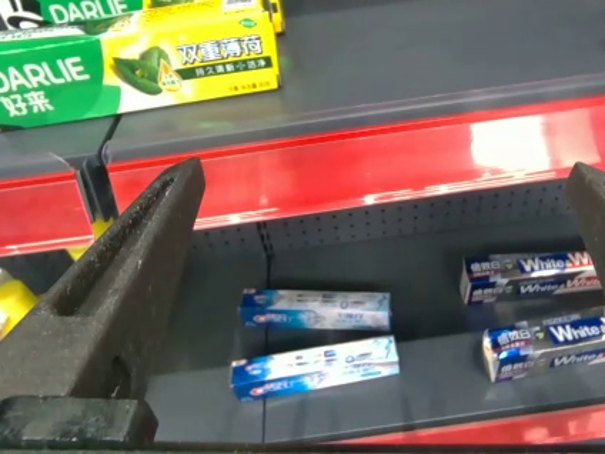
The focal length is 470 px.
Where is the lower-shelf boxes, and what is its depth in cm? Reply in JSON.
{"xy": [313, 307], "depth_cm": 59.5}
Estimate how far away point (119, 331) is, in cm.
8.1
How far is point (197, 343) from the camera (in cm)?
59.7
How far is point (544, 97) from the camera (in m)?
0.250
